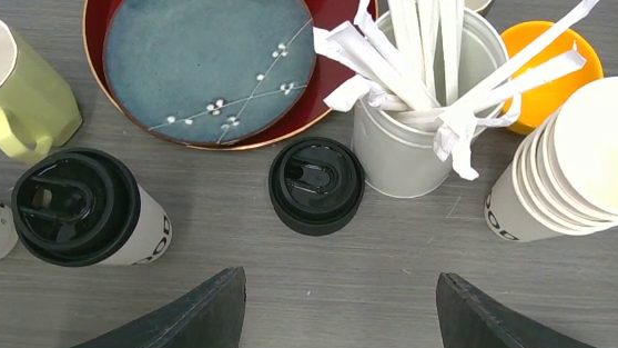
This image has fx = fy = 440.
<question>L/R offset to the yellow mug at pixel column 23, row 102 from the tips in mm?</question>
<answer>Left 264 millimeters.</answer>
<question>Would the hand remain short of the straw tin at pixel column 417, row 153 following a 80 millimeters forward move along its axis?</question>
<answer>Yes.</answer>
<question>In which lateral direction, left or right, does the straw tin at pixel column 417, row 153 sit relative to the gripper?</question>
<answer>Right.</answer>
